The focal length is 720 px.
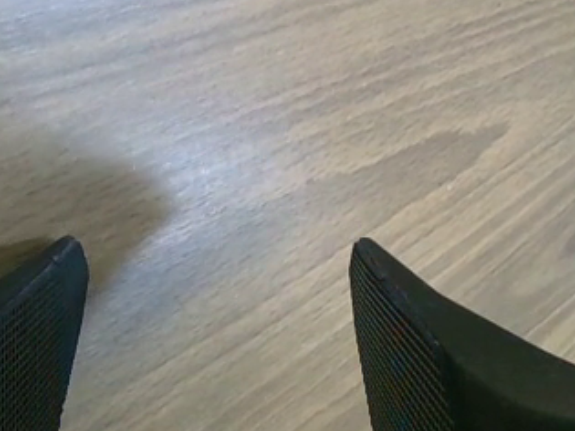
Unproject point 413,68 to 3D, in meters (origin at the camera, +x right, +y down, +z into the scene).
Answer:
(0.037, -0.044, 0.214)

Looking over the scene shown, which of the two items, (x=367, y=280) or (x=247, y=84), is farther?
(x=247, y=84)

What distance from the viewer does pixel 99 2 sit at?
14.4 centimetres

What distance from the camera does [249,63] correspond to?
173mm

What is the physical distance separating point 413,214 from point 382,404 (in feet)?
0.380

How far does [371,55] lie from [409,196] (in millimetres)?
47

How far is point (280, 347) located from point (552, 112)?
145mm

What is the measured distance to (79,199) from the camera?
150mm

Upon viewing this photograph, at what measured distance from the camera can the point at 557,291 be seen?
29.7cm

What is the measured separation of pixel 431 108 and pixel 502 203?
5.6 centimetres

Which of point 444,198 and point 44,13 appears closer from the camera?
point 44,13

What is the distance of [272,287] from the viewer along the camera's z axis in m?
0.192

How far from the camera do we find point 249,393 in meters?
0.194

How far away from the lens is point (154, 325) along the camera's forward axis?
0.555ft

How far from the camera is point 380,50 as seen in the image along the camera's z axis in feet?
0.666

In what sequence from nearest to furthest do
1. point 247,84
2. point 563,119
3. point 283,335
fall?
point 247,84 → point 283,335 → point 563,119

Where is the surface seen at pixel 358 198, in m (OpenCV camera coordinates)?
(0.020, -0.005, 0.208)

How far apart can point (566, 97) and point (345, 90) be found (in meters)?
0.120

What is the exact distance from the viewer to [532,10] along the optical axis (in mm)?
250

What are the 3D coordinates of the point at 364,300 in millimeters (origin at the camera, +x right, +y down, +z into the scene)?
(14, 15, 133)

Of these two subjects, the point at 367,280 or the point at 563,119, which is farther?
the point at 563,119

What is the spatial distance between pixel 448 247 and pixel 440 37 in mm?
69

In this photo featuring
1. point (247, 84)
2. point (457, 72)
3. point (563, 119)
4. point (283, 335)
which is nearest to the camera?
point (247, 84)
